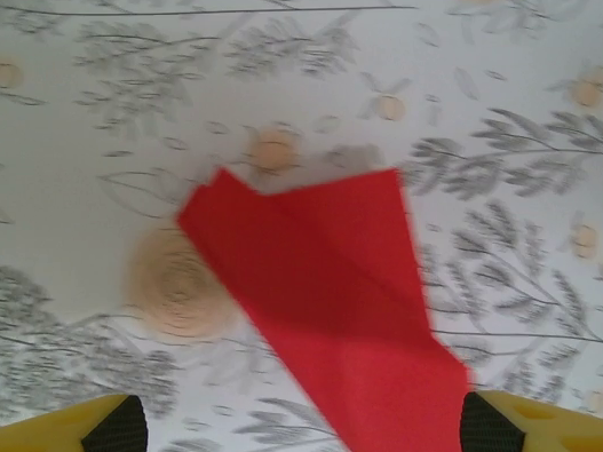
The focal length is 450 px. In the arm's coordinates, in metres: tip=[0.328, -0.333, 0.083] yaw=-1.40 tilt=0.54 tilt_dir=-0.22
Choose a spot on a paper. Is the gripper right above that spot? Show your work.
Paper: pixel (326, 306)
Going straight down, the gripper lands at: (259, 354)
Gap right in the picture ≈ 0.023 m
Gap up in the picture ≈ 0.017 m
Picture right, in the arm's axes = (cos(yaw), sin(yaw)) = (cos(-1.40), sin(-1.40)) = (0.170, -0.985)
Picture up, in the arm's axes = (-sin(yaw), cos(yaw)) = (0.985, 0.170)
Move = gap right * picture right + gap up * picture up = 0.023 * (0.170, -0.985) + 0.017 * (0.985, 0.170) = (0.021, -0.020) m
Target = tip + move = (0.328, -0.333) + (0.021, -0.020) = (0.349, -0.353) m
Length of the move = sqrt(0.021^2 + (-0.020)^2) = 0.029 m
Lined up (within 0.02 m)? 0.029 >= 0.02, so no
